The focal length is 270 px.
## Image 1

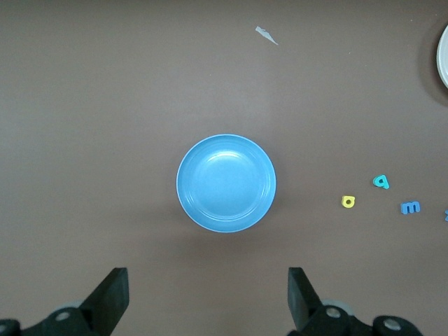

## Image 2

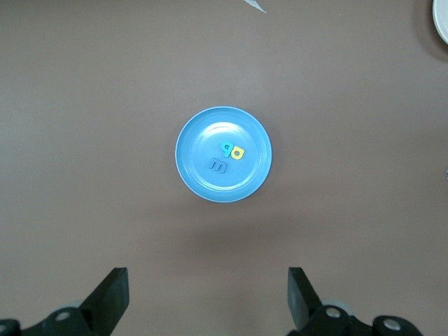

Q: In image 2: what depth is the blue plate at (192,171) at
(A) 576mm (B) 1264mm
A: A
